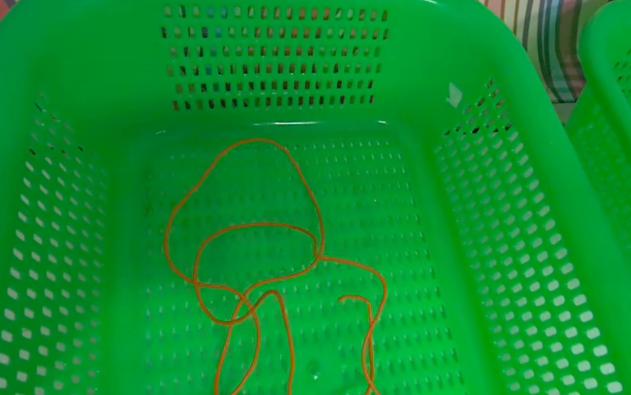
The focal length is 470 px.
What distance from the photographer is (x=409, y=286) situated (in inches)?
11.22

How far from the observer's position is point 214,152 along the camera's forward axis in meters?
0.31

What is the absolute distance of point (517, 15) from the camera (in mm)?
318

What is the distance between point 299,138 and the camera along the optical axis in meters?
0.32

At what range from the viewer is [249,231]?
0.29 metres

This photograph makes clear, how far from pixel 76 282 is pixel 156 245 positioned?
0.05 meters

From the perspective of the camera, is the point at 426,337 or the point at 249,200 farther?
the point at 249,200

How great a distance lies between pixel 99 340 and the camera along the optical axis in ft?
0.79

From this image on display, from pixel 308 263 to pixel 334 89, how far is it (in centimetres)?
11.0

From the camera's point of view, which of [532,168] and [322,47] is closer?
[532,168]

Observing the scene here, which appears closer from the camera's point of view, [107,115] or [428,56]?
[107,115]

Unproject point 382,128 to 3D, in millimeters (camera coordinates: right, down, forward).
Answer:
(49, -47, 331)

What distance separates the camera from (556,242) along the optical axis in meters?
0.22

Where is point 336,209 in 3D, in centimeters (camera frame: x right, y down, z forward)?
(1.5, 0.7, 30.1)

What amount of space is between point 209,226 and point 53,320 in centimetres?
9.6

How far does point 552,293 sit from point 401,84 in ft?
0.52

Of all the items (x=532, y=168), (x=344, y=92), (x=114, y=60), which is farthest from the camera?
(x=344, y=92)

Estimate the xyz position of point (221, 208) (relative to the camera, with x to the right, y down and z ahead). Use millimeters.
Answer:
(-55, 6, 290)

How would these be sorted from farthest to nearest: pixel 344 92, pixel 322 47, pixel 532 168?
pixel 344 92 > pixel 322 47 > pixel 532 168

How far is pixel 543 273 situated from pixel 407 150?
0.13 metres

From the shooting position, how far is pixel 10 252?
18.6 cm

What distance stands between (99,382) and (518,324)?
0.690 feet

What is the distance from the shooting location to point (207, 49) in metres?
0.28
